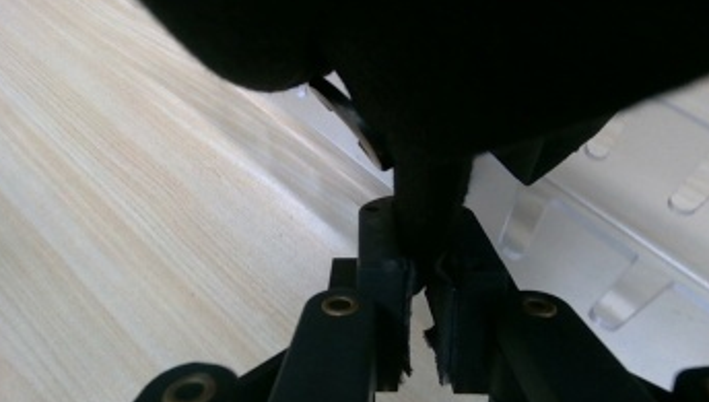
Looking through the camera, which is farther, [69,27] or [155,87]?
[69,27]

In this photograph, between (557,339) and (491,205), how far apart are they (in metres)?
0.157

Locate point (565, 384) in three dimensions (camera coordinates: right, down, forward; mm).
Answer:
(26, 23, 53)

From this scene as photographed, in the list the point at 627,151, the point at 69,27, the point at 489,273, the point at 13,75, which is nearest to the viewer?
the point at 489,273

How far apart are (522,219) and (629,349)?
2.72 inches

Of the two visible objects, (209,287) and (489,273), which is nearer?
(489,273)

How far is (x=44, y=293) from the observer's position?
187 mm

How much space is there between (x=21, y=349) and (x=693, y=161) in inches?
11.11

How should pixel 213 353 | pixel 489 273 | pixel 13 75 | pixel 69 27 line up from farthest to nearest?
pixel 69 27
pixel 13 75
pixel 213 353
pixel 489 273

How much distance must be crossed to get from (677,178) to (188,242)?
219mm

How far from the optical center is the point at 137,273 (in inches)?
7.58

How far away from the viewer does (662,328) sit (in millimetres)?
181

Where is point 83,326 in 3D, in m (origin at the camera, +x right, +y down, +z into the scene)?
(-0.107, 0.050, 0.180)

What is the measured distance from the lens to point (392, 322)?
78 mm

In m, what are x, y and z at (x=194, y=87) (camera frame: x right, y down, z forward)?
(-0.088, -0.062, 0.251)

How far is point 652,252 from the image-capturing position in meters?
0.200

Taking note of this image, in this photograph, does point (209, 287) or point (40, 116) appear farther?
point (40, 116)

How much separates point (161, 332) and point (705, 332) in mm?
224

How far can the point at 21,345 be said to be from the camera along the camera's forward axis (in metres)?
0.176

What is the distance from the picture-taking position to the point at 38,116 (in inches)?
9.35

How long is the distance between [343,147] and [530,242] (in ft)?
0.335

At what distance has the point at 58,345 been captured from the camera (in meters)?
0.176

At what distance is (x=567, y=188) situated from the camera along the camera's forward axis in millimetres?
215
